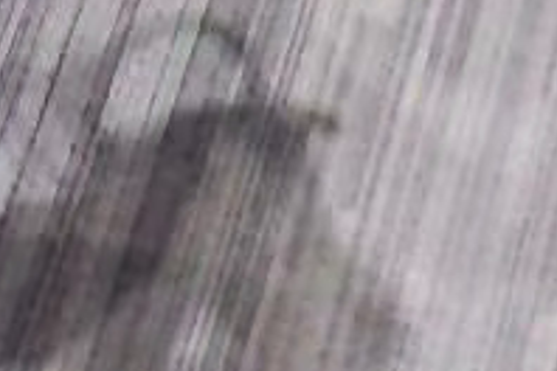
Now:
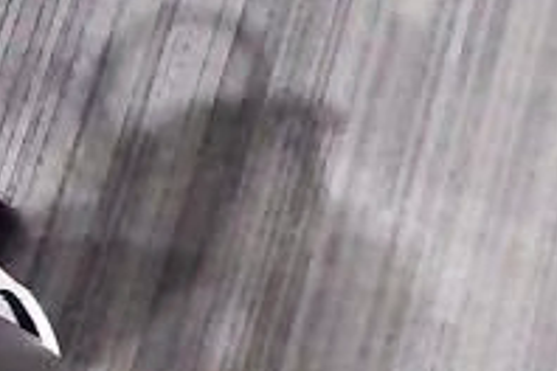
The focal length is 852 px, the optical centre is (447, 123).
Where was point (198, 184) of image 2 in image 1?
[157, 182]
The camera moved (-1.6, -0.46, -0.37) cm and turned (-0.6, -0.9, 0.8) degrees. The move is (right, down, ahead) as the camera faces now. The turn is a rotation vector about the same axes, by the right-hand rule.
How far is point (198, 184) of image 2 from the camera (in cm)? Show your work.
In image 1: (157, 182)
Lens distortion: small
With the camera's turn undone = (157, 182) rotated by (0.6, 0.9, -0.8) degrees = (173, 177)
Disparity in x = 173 - 198 = -25 px
Pixels from centre = 173 - 447 = -274 px
Depth = (focal length * move right - pixels from centre * move ahead) / disparity = (852 * (-1.6) - (-274) * (-0.37)) / (-25) = (-1363.2 - 101.38) / (-25) = -1464.58 / (-25) = 58.6 cm
